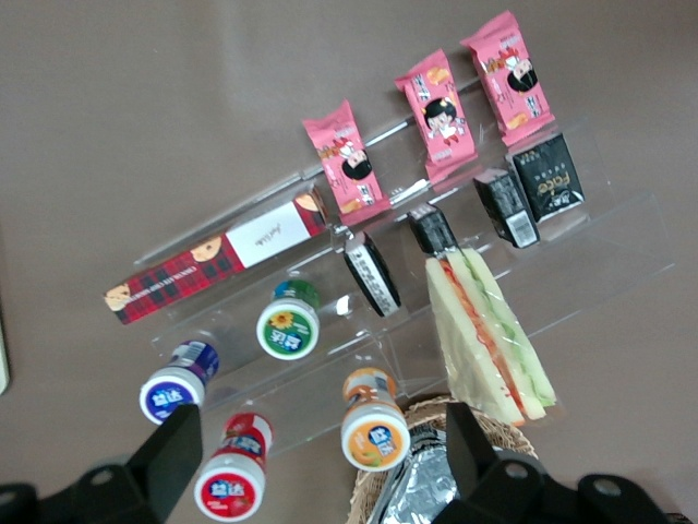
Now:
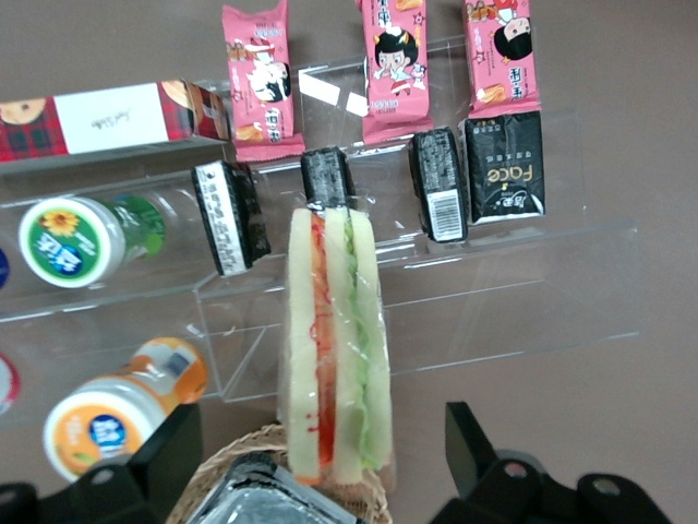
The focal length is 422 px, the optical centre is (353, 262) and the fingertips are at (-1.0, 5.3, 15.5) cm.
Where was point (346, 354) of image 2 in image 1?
[504, 345]
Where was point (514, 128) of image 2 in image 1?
[548, 151]
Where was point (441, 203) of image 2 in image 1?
[516, 222]
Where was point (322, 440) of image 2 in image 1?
[515, 399]
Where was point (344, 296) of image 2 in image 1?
[487, 309]
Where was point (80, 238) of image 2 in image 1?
[296, 326]
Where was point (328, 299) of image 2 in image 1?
[477, 314]
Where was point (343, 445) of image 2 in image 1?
[526, 398]
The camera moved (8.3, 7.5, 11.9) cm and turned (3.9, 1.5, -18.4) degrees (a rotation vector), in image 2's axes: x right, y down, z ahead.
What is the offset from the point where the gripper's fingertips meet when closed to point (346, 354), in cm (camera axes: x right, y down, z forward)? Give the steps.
Match in image 1: (504, 345)
Lens distortion: small
With the camera's turn undone = (504, 345) rotated by (-3.9, -1.5, 18.4) degrees = (456, 417)
Parallax in x = 456 - 346 = 110 px
Pixels from centre = 456 - 353 = 103 px
Depth = (focal length × move right - pixels from centre × move ahead) / parallax = (422 × 8.3 - 103 × 11.9) / 110 = (3502.6 - 1225.7) / 110 = 2276.9 / 110 = 20.7 cm
Right of the camera = (x - centre x) × depth / focal length = (346 - 353) × 20.7 / 422 = -0.3 cm
Down from the camera = (y - centre y) × depth / focal length = (354 - 262) × 20.7 / 422 = 4.5 cm
Offset = (right, down, depth) - fingertips = (-0.3, 4.5, 20.7) - (-1.0, 5.3, 15.5) = (0.7, -0.8, 5.2) cm
Between the fingers? no
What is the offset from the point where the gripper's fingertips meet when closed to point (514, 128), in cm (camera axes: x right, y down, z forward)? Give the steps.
Match in image 1: (548, 151)
Lens distortion: small
With the camera's turn undone = (548, 151) rotated by (-3.9, -1.5, 18.4) degrees = (553, 245)
Parallax in y = 245 - 128 = 117 px
Pixels from centre = 245 - 262 = -17 px
Depth = (focal length × move down - pixels from centre × move ahead) / parallax = (422 × 7.5 - (-17) × 11.9) / 117 = (3165 - (-202.3)) / 117 = 3367.3 / 117 = 28.8 cm
Right of the camera = (x - centre x) × depth / focal length = (514 - 353) × 28.8 / 422 = 11.0 cm
Down from the camera = (y - centre y) × depth / focal length = (128 - 262) × 28.8 / 422 = -9.1 cm
Offset = (right, down, depth) - fingertips = (11.0, -9.1, 28.8) - (-1.0, 5.3, 15.5) = (12.0, -14.4, 13.3) cm
Between the fingers? no
